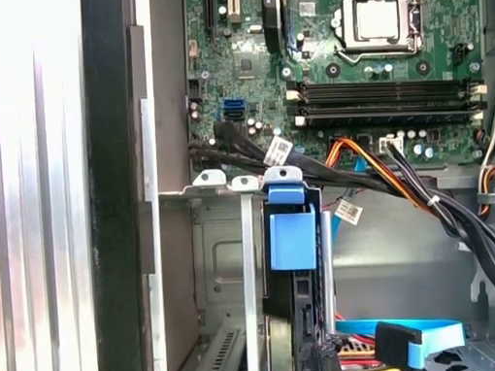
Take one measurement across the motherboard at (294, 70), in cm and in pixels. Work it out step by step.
True size ≈ 24.4 cm
Edges: (187, 70), (480, 70)
Size in the image = 480 − 187 = 293 px
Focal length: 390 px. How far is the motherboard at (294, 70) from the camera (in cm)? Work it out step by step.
Depth = focal length × true size ÷ size in the image = 390 × 24.4 ÷ 293 = 32.5 cm
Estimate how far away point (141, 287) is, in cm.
16.5
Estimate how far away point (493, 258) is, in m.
0.227
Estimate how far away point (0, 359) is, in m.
0.333
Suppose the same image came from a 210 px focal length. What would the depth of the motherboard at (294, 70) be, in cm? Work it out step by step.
Depth = focal length × true size ÷ size in the image = 210 × 24.4 ÷ 293 = 17.5 cm
